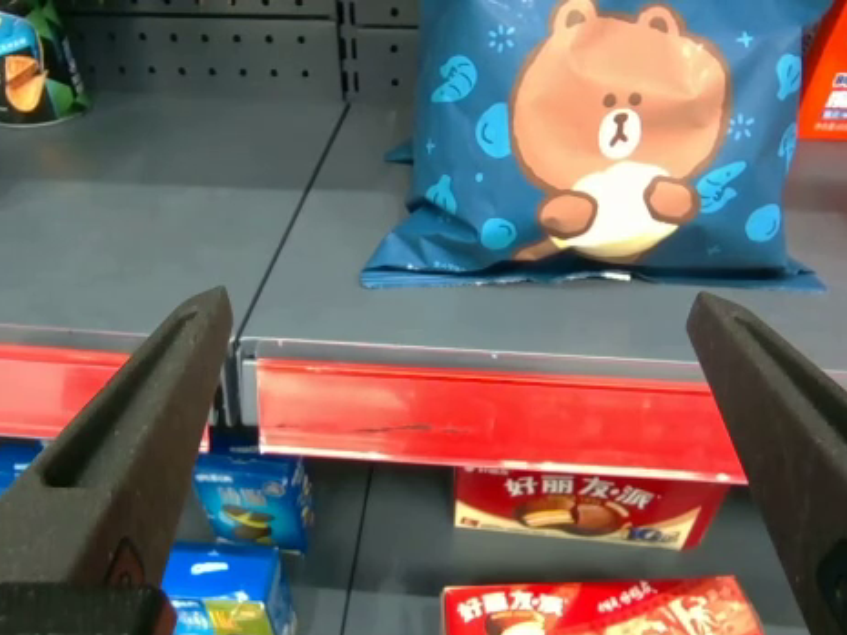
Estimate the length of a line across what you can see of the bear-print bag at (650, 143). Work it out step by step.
Actual span ≈ 16.6 cm
Endpoints: (412, 143), (795, 143)
Apparent span = 795 - 412 = 383 px
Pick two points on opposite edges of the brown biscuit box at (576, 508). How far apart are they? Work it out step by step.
Actual span ≈ 26.7 cm
Endpoints: (456, 500), (712, 517)
Apparent span = √((712 - 456)² + (517 - 500)²) = 257 px
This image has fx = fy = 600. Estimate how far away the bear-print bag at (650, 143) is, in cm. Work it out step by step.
Distance from the camera = focal length × actual span / apparent span = 600 × 16.6 / 383 = 26.0 cm
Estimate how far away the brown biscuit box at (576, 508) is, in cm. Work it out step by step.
Distance from the camera = focal length × actual span / apparent span = 600 × 26.7 / 257 = 62.3 cm
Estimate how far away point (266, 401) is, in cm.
25.1
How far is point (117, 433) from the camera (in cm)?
8.5
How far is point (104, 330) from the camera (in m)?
0.258
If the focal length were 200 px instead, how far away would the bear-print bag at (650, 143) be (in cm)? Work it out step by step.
Distance from the camera = focal length × actual span / apparent span = 200 × 16.6 / 383 = 8.7 cm
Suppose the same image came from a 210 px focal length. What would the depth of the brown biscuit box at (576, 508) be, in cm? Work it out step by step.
Distance from the camera = focal length × actual span / apparent span = 210 × 26.7 / 257 = 21.8 cm
